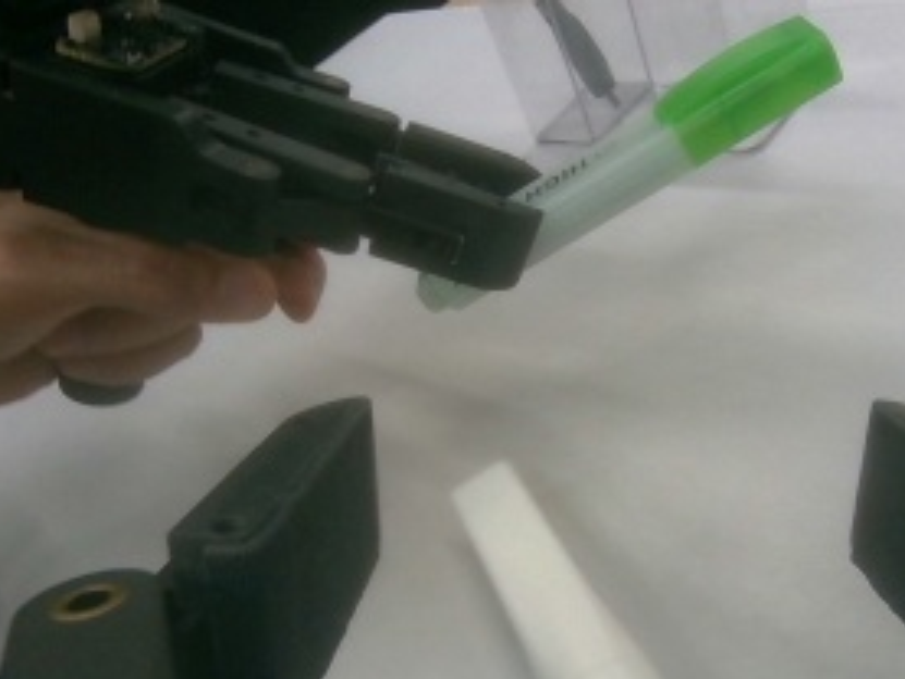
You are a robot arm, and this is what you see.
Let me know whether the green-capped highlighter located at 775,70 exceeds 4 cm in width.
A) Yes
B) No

B)

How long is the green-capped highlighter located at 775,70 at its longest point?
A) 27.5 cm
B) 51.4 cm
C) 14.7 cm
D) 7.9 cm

D)

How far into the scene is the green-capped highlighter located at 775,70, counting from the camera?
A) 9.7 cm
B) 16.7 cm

B)

